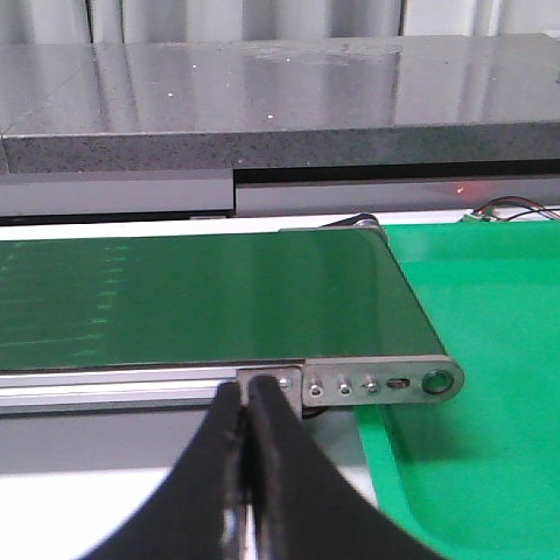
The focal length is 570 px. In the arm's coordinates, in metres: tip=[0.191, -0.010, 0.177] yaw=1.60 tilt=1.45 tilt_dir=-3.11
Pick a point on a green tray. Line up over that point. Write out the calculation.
Green tray: pixel (501, 473)
Spot straight below the gripper: below the picture
Offset right in the picture ≈ 0.133 m
Offset up in the picture ≈ 0.134 m
Picture right, in the arm's axes = (cos(yaw), sin(yaw)) = (cos(1.60), sin(1.60)) = (-0.029, 1.000)
Picture up, in the arm's axes = (-sin(yaw), cos(yaw)) = (-1.000, -0.029)
Move = offset right × picture right + offset up × picture up = 0.133 × (-0.029, 1.000) + 0.134 × (-1.000, -0.029) = (-0.138, 0.129) m
Target = tip + move = (0.191, -0.010) + (-0.138, 0.129) = (0.053, 0.119) m
Length of the move = √((-0.138)² + 0.129²) = 0.189 m
Lined up already (within 0.02 m)? 0.189 ≥ 0.02, so no
